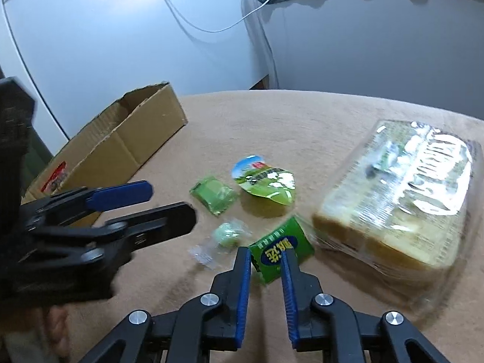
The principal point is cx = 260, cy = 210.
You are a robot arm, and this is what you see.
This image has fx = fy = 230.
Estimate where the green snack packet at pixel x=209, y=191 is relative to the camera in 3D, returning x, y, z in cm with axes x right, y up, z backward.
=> (-4.4, 0.4, -18.8)
